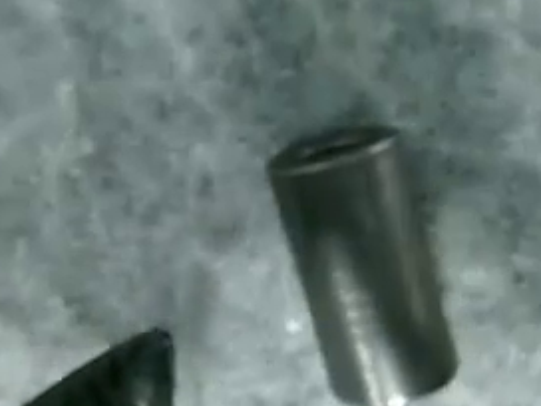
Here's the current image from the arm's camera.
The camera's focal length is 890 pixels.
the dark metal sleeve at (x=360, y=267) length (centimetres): 3.7
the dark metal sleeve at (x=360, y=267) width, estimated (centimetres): 1.8
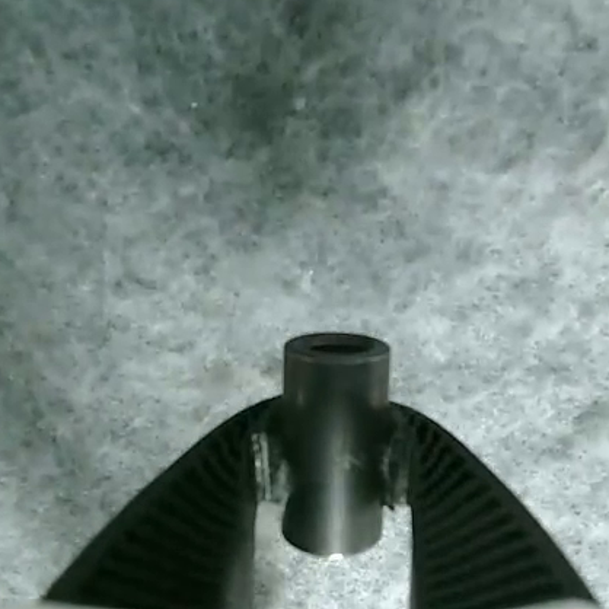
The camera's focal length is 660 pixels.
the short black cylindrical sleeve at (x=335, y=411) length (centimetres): 3.8
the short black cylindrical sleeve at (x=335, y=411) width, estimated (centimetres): 1.9
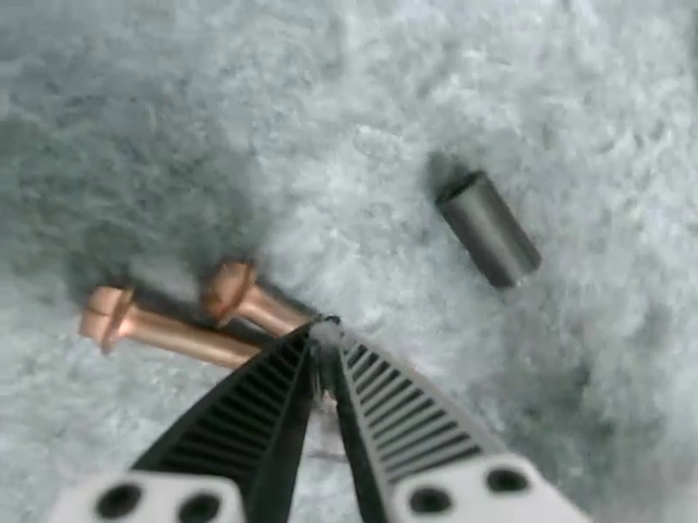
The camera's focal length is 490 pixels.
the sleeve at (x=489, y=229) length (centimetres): 3.9
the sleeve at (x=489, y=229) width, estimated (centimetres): 1.7
